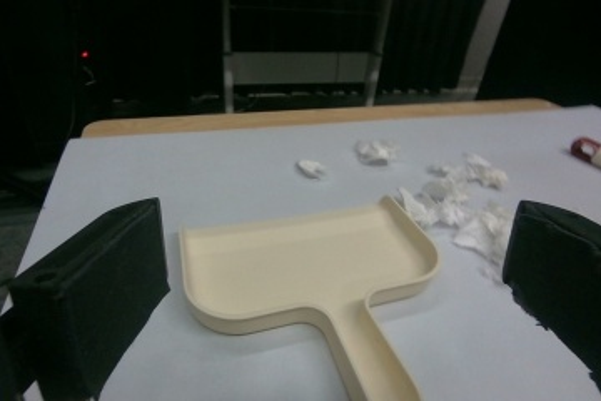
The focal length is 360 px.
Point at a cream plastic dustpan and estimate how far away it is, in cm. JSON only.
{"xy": [304, 269], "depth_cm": 25.1}
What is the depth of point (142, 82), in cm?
177.6
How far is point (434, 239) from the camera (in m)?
0.291
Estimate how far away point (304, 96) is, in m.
2.299
